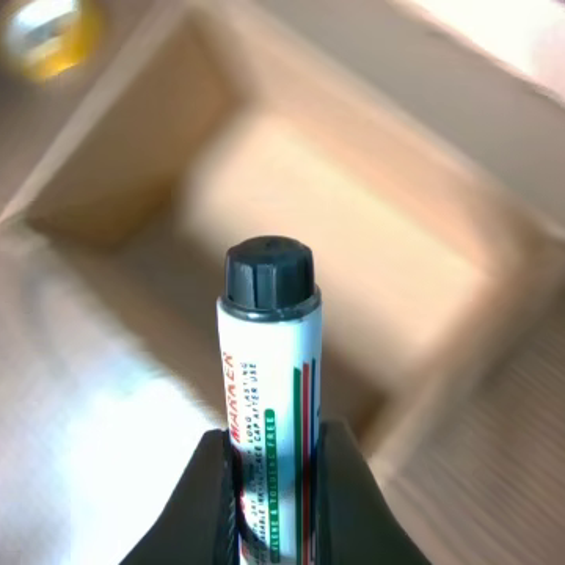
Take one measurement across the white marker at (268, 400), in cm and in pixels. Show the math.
Actual size ≈ 1.4 cm
Edge pixels: (226, 400), (319, 400)
Size in the image = 319 - 226 = 93 px
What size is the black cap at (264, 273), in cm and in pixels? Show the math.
Actual size ≈ 1.2 cm
Edge pixels: (226, 273), (313, 273)
Size in the image = 313 - 226 = 87 px
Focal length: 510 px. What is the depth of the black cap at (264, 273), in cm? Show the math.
Depth = focal length * actual size / size in the image = 510 * 1.2 / 87 = 7.0 cm
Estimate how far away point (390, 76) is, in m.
0.303
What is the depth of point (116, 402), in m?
0.312
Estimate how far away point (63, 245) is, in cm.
24.8
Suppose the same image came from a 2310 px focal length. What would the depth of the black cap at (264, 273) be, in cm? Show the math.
Depth = focal length * actual size / size in the image = 2310 * 1.2 / 87 = 31.9 cm
